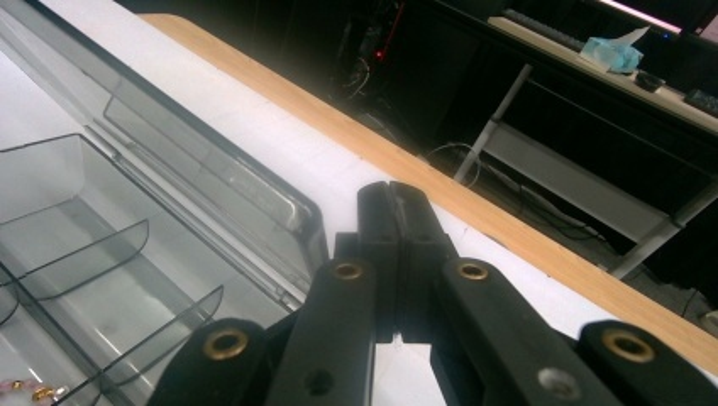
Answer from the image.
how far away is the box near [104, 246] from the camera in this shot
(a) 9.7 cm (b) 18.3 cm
(b)
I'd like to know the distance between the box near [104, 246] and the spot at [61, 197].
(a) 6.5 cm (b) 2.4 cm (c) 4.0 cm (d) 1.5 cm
(a)
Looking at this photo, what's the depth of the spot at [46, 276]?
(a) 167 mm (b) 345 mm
(a)
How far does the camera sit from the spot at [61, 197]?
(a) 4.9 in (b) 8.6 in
(b)
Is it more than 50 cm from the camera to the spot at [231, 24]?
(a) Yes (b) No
(a)
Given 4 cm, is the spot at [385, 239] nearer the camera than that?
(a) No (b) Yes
(a)
